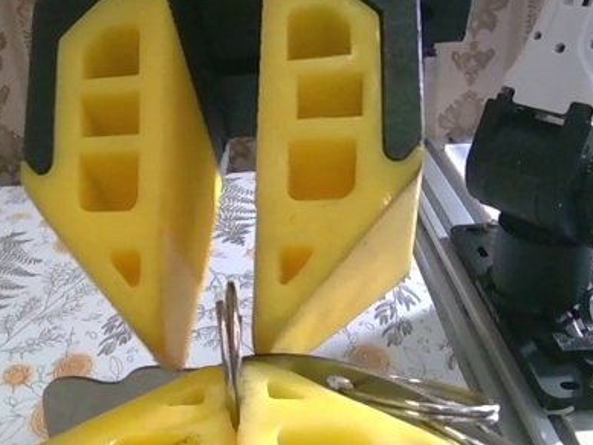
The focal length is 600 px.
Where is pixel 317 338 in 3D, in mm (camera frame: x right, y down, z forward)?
(3, 19, 99)

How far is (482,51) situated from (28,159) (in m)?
0.66

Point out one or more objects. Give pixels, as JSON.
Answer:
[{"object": "wire", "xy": [230, 337]}]

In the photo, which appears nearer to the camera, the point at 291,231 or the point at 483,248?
the point at 291,231

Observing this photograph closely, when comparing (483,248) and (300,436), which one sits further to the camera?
(483,248)

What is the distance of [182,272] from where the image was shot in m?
0.11

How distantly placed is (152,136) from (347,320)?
45mm

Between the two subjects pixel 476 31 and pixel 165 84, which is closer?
pixel 165 84

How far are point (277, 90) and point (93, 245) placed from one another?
0.128 ft

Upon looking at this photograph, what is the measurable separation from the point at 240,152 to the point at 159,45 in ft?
1.97

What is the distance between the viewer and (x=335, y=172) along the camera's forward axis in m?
0.10

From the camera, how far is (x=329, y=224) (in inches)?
3.61

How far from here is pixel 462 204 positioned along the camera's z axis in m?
0.59

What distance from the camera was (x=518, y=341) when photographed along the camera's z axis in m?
0.41

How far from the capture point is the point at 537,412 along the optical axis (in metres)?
0.37

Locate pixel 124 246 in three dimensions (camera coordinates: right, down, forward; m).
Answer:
(-0.028, 0.004, 0.093)

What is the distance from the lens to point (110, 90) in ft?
0.33

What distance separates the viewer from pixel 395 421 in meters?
0.08
